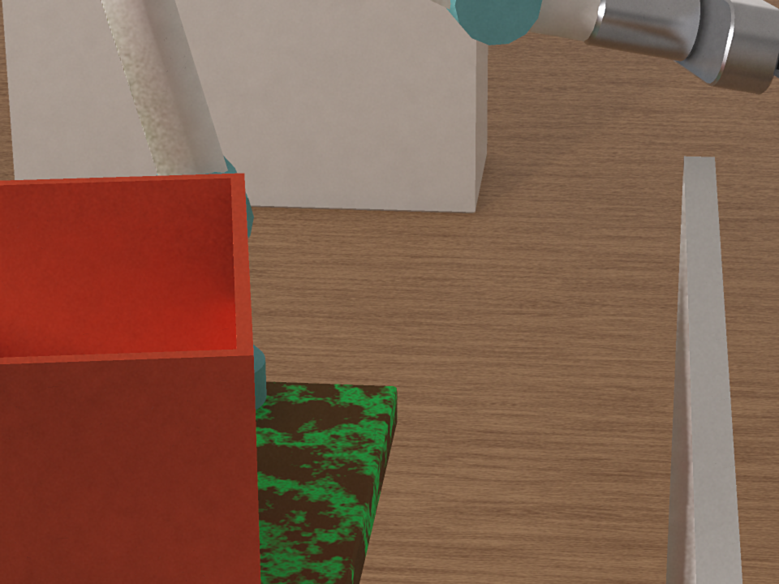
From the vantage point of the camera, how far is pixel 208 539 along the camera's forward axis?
1181mm

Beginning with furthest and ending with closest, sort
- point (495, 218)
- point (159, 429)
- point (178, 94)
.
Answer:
1. point (495, 218)
2. point (178, 94)
3. point (159, 429)

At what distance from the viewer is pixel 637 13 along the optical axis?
1.559 metres

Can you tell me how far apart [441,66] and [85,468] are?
3038 millimetres

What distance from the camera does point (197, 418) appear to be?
45.50 inches

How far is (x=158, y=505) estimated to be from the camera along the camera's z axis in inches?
46.14

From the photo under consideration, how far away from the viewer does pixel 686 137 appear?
4.631m

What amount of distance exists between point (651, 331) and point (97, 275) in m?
2.439

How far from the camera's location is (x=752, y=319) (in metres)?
3.801

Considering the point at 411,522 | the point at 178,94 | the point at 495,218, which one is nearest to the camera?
the point at 178,94

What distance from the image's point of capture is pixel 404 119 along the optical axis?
4.196 metres

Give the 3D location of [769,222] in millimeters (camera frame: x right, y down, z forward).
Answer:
(663, -121, 4201)

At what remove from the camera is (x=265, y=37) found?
4.166m

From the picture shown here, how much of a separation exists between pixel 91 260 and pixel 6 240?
50 millimetres

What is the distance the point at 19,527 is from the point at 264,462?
1.232ft

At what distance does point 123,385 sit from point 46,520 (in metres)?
0.081

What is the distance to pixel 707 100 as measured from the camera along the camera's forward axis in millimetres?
4846

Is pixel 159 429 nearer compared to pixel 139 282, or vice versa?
pixel 159 429

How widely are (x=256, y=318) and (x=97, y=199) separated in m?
2.447

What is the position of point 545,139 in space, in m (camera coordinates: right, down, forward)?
(0.300, -0.294, 4.628)

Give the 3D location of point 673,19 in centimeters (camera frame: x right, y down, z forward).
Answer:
(18.4, -17.7, 156.4)

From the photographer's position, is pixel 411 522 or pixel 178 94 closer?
pixel 178 94
